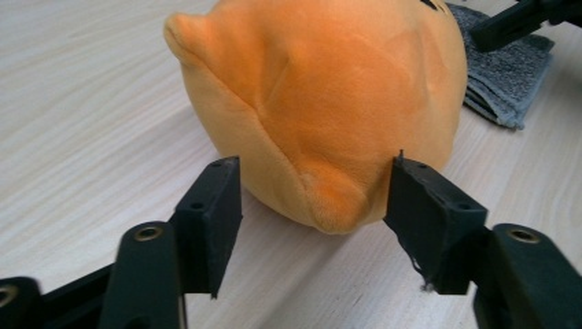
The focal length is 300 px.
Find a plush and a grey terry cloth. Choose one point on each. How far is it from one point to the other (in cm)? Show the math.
Plush: pixel (326, 78), depth ≈ 10.9 cm
Grey terry cloth: pixel (508, 70), depth ≈ 23.9 cm
Gap in the image plane ≈ 17.1 cm
Depth gap = 23.9 - 10.9 = 13.0 cm
Total distance = √(gap in the image plane² + depth gap²) = √(17.1² + 13.0²) = 21.5 cm
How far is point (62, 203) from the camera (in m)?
0.16
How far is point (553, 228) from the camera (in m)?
0.18
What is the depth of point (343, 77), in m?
0.11
